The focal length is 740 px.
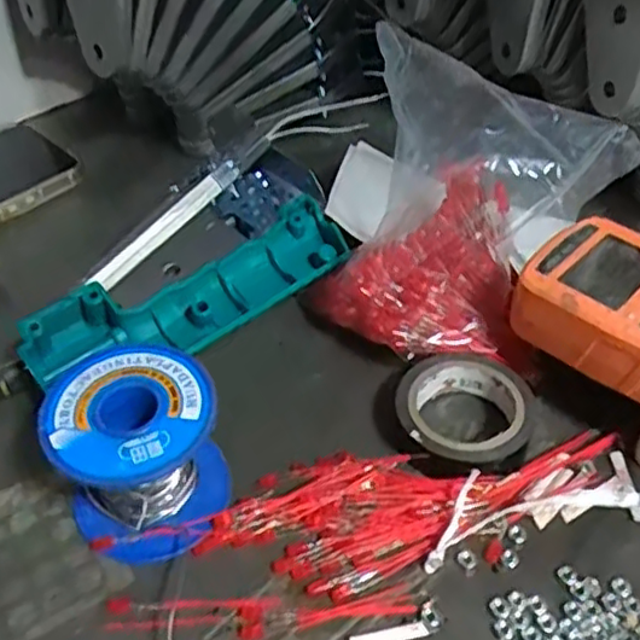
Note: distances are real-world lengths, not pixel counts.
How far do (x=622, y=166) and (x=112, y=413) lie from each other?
25.4cm

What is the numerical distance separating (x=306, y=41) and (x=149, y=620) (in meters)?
0.37

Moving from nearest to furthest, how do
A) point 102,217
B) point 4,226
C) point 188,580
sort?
point 188,580 → point 4,226 → point 102,217

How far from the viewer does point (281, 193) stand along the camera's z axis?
43.7cm

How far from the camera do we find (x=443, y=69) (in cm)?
34.6

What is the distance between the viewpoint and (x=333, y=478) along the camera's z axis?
31.6cm

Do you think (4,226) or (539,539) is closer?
(539,539)

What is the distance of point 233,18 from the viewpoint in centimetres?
45.0

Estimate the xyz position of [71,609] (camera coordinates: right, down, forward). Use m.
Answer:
(-0.095, 0.111, 0.286)

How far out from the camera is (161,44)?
1.438 feet

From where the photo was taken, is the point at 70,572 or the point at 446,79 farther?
the point at 446,79

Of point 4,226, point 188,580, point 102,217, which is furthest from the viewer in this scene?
point 102,217

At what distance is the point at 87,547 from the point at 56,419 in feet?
0.21

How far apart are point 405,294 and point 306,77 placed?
22.3cm

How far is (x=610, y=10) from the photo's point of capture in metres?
0.37

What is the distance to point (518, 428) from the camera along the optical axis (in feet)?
1.05

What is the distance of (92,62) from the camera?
0.46m

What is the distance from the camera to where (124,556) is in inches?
11.73

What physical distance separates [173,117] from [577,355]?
0.32 m

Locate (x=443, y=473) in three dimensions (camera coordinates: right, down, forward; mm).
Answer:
(53, 66, 316)

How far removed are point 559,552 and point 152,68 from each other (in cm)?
34.9

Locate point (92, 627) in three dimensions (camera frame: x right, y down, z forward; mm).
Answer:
(-86, 116, 281)

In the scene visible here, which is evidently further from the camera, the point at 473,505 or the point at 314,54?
the point at 314,54
